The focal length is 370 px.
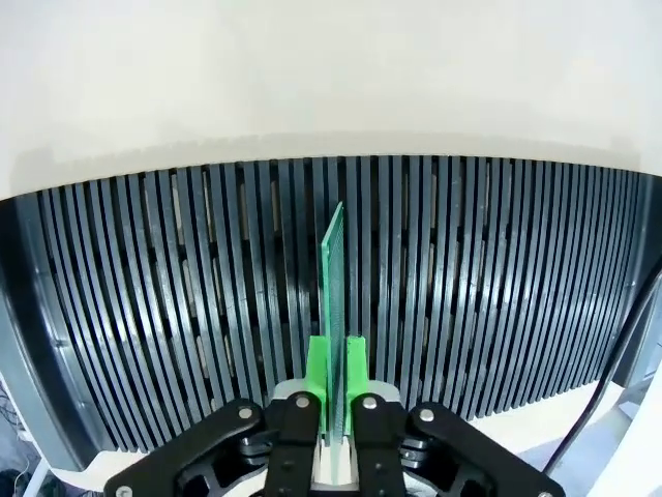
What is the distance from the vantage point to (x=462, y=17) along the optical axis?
172 mm

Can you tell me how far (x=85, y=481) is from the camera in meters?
0.236

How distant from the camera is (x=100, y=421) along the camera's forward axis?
0.632ft

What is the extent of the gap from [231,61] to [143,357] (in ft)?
0.545

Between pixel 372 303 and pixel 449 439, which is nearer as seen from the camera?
pixel 449 439

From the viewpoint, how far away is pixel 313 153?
0.187 m

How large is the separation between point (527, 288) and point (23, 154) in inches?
12.52

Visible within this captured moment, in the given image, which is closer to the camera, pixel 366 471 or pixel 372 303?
pixel 366 471

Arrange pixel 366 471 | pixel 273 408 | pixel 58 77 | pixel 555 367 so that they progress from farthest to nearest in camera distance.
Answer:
pixel 555 367, pixel 58 77, pixel 273 408, pixel 366 471

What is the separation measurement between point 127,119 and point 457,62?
0.603 ft

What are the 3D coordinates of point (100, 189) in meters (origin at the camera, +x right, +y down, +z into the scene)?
(-0.114, -0.034, 0.158)

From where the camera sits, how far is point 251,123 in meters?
0.178

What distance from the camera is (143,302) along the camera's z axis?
17.6 centimetres

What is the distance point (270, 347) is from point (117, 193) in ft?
0.375

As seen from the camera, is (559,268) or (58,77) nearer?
(58,77)

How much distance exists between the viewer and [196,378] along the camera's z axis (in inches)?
7.59

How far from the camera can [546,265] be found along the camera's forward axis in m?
0.204

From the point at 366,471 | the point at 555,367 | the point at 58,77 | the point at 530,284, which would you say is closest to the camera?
the point at 366,471

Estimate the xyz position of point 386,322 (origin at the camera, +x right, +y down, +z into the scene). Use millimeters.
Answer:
(31, 36, 201)

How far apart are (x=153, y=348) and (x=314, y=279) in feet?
0.320

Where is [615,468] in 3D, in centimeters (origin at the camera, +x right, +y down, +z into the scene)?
(46.3, 34.0, 39.3)

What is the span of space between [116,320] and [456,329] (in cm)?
19.4

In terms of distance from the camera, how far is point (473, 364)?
0.219 meters
